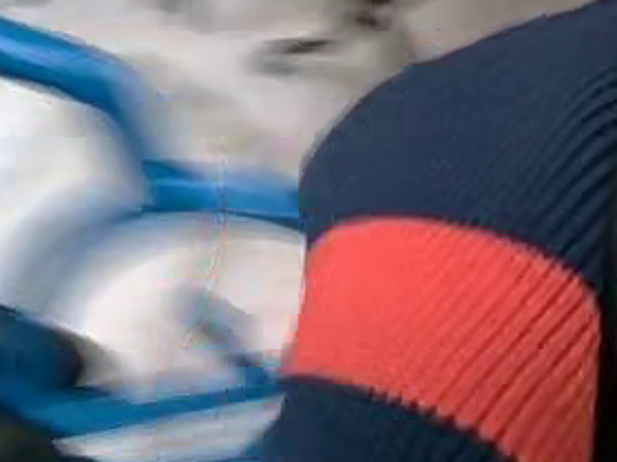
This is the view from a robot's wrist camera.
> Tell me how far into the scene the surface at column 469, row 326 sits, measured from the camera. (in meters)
About 0.07 meters
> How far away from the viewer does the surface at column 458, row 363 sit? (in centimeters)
About 7 centimeters
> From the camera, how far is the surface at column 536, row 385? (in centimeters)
About 7 centimeters
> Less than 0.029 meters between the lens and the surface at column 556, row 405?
No
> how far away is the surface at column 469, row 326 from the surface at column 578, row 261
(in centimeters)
About 1 centimeter
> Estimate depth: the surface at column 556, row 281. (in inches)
About 3 inches
